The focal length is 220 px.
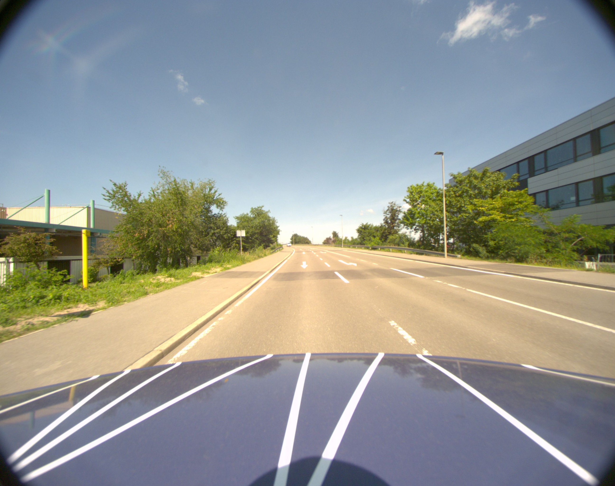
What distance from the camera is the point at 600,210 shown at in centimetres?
1901

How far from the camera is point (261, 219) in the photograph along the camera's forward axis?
4058 cm

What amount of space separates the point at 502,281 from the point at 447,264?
564 centimetres

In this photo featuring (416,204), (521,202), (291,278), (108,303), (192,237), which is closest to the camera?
(108,303)

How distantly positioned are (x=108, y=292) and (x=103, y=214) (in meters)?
32.9

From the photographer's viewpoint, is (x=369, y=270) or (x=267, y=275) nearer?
(x=267, y=275)

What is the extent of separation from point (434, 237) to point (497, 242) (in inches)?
373

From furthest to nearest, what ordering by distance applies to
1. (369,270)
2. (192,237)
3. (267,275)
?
(192,237) → (369,270) → (267,275)

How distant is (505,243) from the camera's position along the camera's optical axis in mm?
12356

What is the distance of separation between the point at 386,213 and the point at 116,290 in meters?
33.1

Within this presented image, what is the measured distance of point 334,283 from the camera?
9.04 metres

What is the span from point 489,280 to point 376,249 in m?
25.7

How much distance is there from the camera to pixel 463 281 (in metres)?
8.44

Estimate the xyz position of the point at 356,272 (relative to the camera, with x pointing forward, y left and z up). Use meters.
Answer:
(12.32, -2.70, -1.52)

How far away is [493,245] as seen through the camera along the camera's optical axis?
14.4 meters

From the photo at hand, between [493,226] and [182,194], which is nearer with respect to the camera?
[182,194]

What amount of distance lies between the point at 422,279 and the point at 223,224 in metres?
15.2

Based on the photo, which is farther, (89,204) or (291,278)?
(89,204)

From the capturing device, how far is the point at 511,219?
566 inches

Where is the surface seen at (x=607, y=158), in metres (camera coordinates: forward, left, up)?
(18.52, -25.59, 7.41)

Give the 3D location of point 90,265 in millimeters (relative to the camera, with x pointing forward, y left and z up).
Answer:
(19314, 19479, -1803)

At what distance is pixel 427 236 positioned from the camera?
23.5 m

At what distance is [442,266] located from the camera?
13115 mm
